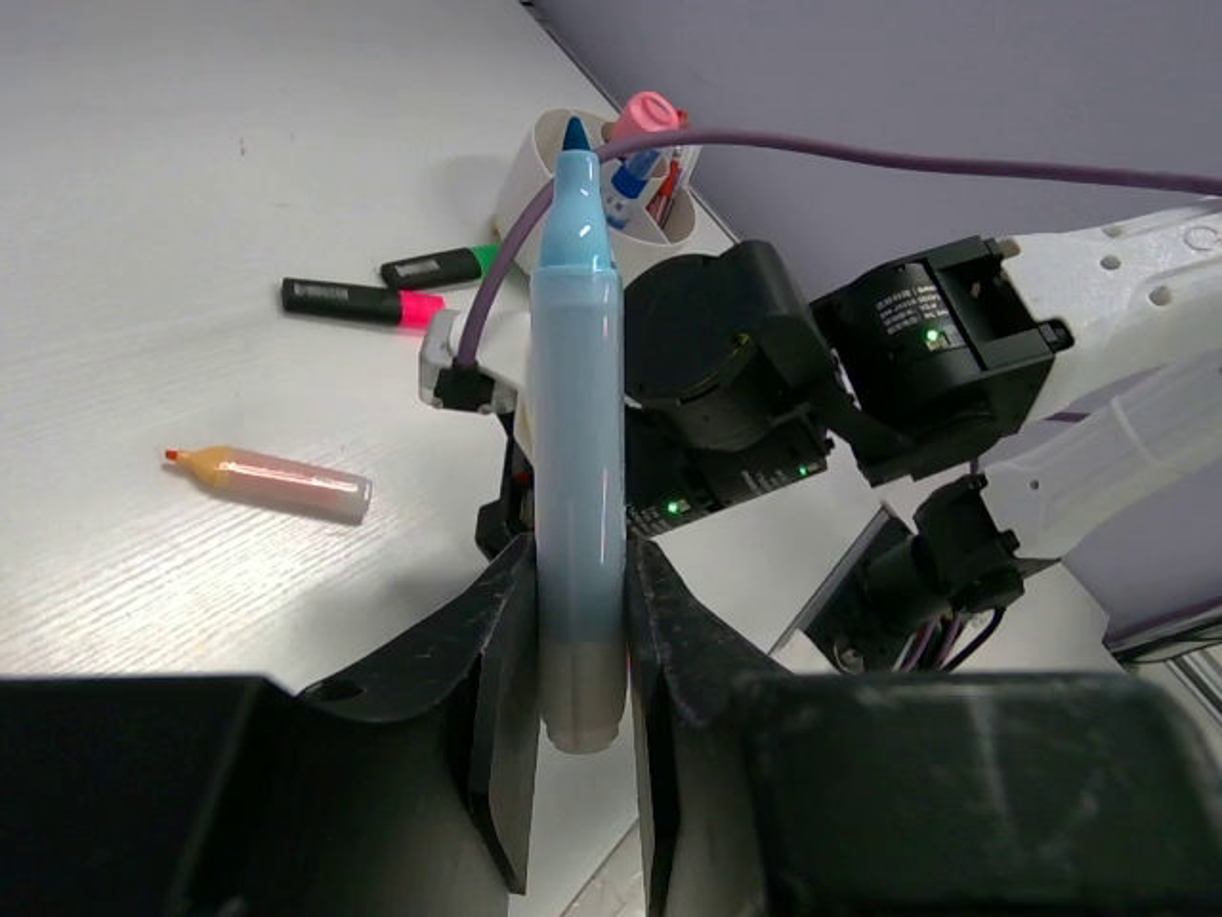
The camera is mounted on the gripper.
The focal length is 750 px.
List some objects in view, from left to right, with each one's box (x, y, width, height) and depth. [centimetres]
orange marker: [164, 447, 208, 75], 41.0 cm
pink marker: [281, 279, 164, 52], 46.3 cm
blue marker: [603, 149, 58, 82], 51.6 cm
pink marker: [609, 92, 73, 49], 52.9 cm
red pen: [647, 159, 33, 68], 59.7 cm

